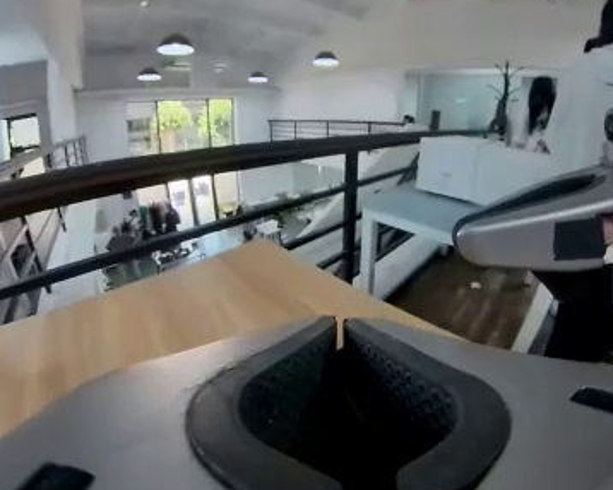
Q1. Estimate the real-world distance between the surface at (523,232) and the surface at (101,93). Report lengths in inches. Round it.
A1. 289

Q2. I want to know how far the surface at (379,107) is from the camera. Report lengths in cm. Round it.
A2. 522

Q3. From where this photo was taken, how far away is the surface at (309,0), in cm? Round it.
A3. 356

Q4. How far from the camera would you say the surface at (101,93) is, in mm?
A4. 4547

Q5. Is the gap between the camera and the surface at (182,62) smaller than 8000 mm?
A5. Yes

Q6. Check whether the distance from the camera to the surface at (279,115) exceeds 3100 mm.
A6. Yes

